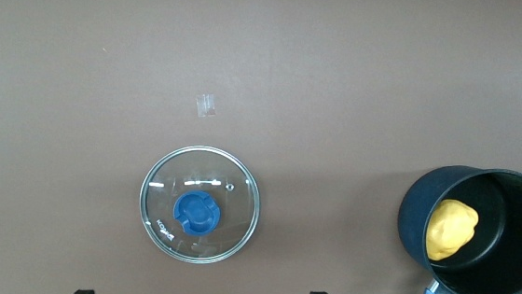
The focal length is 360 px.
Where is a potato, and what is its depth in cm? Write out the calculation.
Pixel: (452, 229)
Edges: (435, 260), (463, 203)
Size in the image = √((463 − 435)² + (260 − 203)²) = 64 px
Real size ≈ 8.7 cm
Distance = focal length × real size ÷ size in the image = 360 × 8.7 ÷ 64 = 48.9 cm
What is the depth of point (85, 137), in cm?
51.5
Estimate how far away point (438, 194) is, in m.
0.440
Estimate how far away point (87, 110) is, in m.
0.511
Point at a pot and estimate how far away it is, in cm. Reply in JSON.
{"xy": [417, 215], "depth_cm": 46.8}
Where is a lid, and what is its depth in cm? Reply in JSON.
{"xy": [200, 217], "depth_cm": 47.1}
